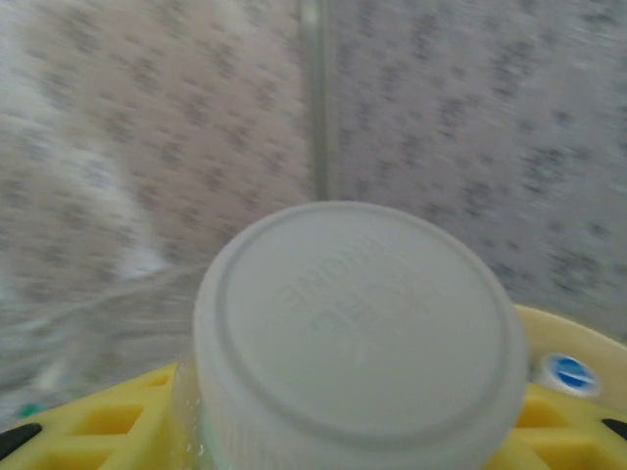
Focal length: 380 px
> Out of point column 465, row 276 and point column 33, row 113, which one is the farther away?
point column 33, row 113
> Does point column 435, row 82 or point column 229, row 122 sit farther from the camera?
point column 229, row 122
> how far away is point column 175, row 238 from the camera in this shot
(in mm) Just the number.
720
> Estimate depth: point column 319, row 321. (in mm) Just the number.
59
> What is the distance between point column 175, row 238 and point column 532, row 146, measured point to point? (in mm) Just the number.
606
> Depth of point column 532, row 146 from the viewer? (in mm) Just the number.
308
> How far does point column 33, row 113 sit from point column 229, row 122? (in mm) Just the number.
268
